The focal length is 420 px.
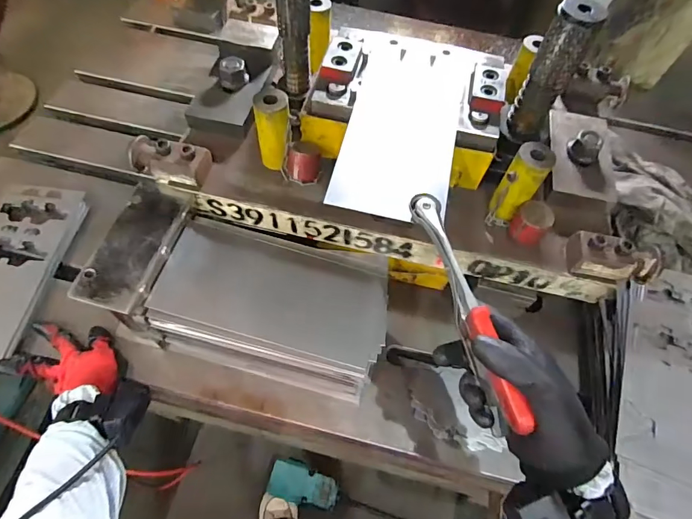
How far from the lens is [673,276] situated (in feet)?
1.887

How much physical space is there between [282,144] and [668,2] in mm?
768

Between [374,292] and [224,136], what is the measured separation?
0.304 meters

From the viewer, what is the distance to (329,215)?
50.9cm

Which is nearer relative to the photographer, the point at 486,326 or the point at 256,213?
the point at 486,326

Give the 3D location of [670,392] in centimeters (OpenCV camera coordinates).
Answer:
(38.1, 15.7, 49.5)

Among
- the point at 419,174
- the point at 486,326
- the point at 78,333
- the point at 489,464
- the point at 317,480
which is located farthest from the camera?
the point at 317,480

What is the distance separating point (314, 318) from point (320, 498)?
89.5 cm

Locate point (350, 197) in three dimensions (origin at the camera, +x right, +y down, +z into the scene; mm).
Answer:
(4, -62, 423)

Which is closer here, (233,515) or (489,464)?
(489,464)

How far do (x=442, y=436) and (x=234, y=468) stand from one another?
97.7cm

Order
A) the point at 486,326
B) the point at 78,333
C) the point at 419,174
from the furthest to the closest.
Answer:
the point at 78,333 → the point at 419,174 → the point at 486,326

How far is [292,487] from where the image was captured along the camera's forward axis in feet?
3.842

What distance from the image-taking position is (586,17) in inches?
16.07

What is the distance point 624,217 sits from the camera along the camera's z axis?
69.0 cm

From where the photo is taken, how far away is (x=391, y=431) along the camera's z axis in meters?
0.529

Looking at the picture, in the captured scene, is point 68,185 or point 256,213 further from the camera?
point 68,185

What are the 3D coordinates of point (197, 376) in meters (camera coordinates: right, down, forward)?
(-0.188, 0.149, 0.535)

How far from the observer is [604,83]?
623mm

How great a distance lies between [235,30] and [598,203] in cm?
56.5

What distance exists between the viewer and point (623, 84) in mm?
626

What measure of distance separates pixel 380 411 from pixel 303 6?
48.9cm

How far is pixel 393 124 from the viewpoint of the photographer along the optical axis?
48.4 centimetres
